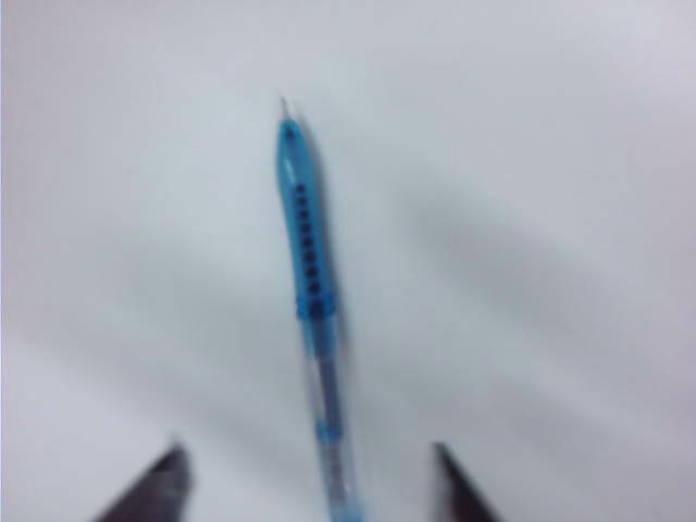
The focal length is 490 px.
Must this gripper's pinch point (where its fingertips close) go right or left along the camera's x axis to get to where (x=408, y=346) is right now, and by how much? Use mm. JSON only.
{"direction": "right", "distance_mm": 25}

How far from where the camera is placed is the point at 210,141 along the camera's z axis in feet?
0.440

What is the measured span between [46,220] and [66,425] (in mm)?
70

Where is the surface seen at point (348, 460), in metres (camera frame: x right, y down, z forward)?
(-0.002, 0.063, 0.155)

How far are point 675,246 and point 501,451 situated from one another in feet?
0.247

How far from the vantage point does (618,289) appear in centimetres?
13.1

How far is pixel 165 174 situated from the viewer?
13.8cm

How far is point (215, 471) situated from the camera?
0.163 m

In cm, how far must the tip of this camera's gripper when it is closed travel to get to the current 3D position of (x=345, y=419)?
5.8

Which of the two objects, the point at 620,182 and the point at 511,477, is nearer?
the point at 620,182

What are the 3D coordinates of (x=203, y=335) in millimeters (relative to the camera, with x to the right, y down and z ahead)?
(-46, 23, 151)

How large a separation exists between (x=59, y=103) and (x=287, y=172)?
69mm

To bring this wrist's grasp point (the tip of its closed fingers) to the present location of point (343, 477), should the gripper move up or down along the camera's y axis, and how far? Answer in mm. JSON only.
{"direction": "down", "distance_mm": 32}

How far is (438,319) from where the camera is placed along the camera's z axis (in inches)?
5.50

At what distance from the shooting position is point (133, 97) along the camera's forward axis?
13.4 centimetres

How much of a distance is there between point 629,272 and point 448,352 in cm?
5.2

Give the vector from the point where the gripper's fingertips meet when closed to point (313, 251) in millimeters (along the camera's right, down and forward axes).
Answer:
(-2, -39, 37)

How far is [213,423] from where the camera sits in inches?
6.25

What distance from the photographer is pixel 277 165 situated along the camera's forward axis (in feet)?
0.420

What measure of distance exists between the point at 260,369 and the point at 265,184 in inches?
2.23

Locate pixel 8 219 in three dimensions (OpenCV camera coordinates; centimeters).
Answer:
(-10.4, -1.2, 14.9)

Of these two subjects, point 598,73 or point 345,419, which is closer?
point 598,73

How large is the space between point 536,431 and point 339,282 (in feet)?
0.238

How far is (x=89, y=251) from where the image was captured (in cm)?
14.8

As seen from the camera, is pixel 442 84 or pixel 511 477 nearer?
pixel 442 84
